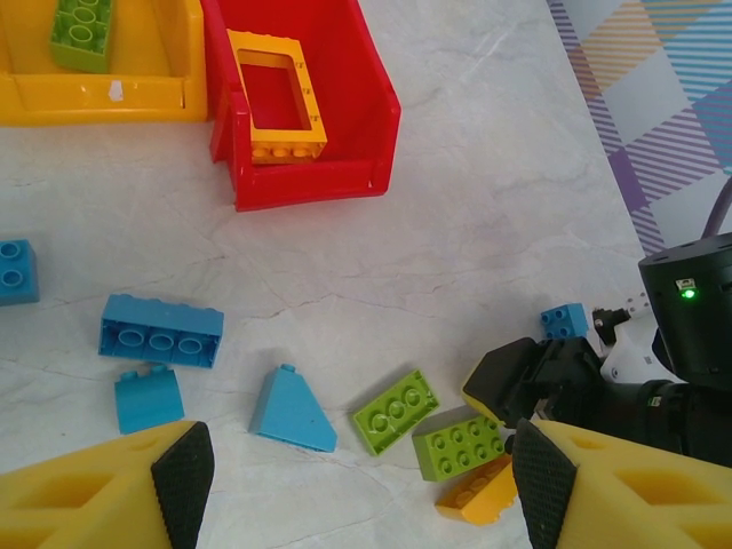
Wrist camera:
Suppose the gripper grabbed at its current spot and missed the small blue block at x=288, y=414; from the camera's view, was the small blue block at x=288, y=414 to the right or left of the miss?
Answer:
left
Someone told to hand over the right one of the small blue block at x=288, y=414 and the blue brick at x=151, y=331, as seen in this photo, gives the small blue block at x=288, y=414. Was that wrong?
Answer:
no
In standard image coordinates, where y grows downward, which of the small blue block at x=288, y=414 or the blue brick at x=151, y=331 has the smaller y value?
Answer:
the blue brick
